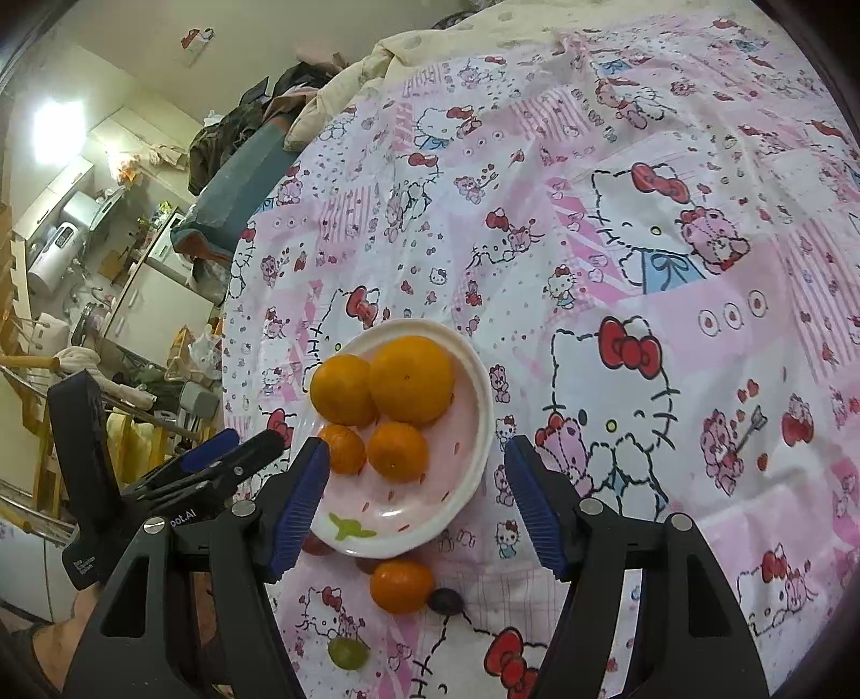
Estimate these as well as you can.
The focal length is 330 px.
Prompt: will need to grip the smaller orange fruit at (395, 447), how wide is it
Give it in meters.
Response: About 0.044 meters.

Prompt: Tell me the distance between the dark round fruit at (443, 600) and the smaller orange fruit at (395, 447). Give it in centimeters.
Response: About 11.2 centimeters.

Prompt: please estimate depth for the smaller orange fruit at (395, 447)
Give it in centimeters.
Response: About 22.2 centimeters.

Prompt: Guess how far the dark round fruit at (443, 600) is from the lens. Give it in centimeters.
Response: About 17.1 centimeters.

